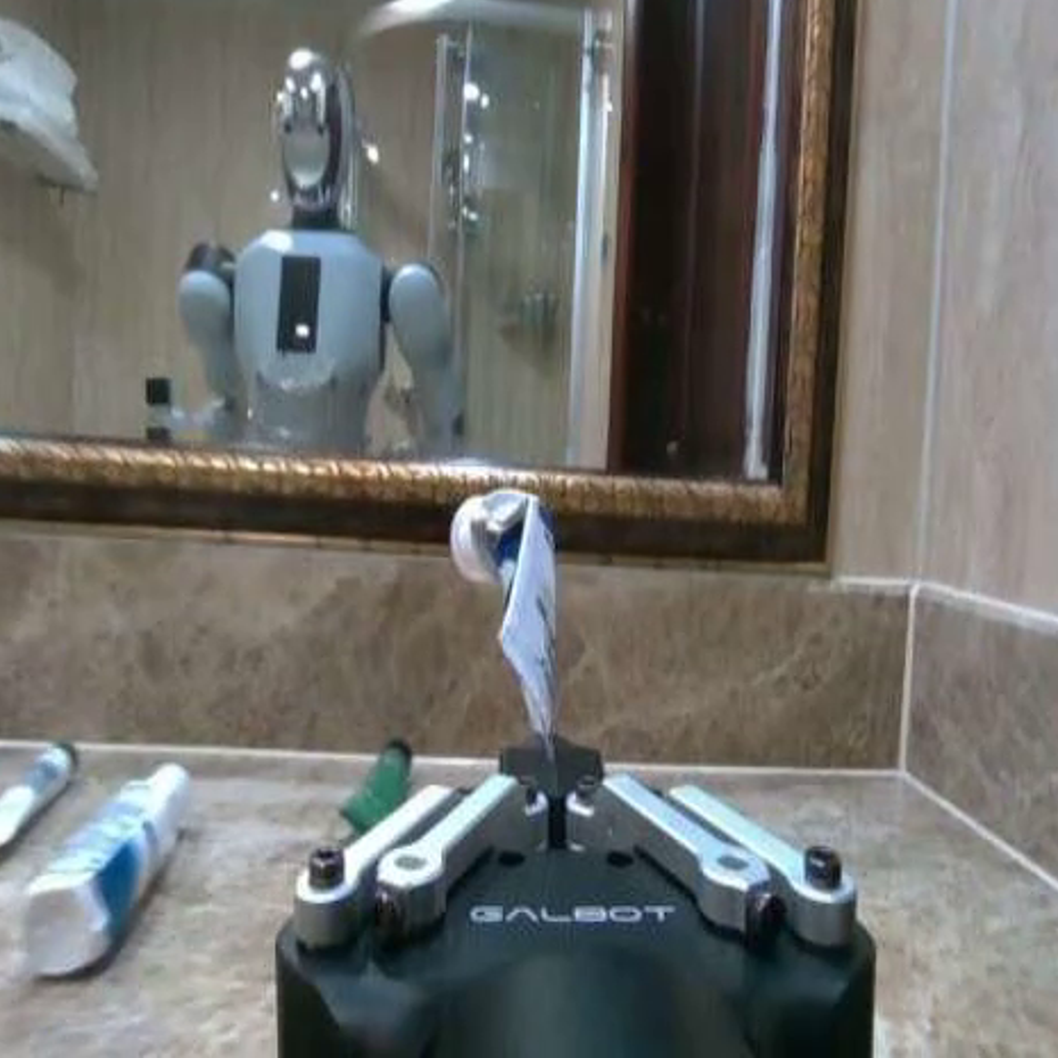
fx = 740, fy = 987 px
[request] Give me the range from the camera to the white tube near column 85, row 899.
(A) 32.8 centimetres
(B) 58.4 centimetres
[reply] A
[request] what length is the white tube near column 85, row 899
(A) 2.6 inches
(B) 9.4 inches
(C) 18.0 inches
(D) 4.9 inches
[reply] D
